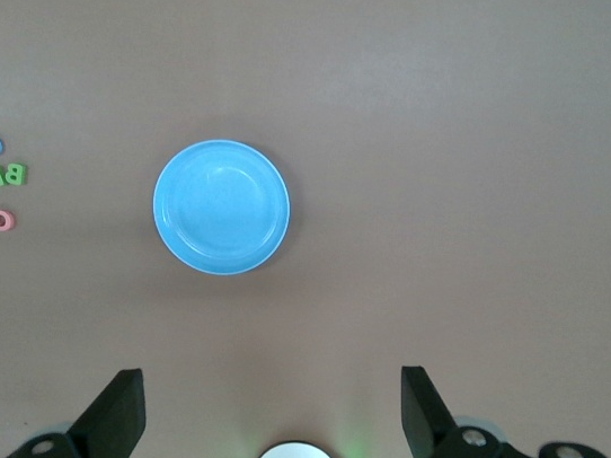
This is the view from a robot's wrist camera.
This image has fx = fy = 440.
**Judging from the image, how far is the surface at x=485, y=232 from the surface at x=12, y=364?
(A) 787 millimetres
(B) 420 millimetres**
(A) 787 millimetres

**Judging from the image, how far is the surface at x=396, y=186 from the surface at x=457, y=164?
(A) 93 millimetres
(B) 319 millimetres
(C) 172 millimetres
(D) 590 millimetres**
(A) 93 millimetres

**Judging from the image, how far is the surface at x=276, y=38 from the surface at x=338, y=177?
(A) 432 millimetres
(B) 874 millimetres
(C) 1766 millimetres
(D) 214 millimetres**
(D) 214 millimetres

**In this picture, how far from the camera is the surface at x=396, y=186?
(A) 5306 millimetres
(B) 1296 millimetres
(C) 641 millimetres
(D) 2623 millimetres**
(C) 641 millimetres

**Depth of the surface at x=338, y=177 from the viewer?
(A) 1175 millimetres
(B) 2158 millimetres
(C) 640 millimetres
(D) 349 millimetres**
(C) 640 millimetres

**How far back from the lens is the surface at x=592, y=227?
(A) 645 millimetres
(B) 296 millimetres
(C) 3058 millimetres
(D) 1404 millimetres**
(A) 645 millimetres

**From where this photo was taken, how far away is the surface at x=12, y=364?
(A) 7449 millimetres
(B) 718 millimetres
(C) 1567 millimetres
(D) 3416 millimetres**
(B) 718 millimetres

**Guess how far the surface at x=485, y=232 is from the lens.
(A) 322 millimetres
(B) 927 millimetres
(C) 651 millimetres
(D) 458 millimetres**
(C) 651 millimetres

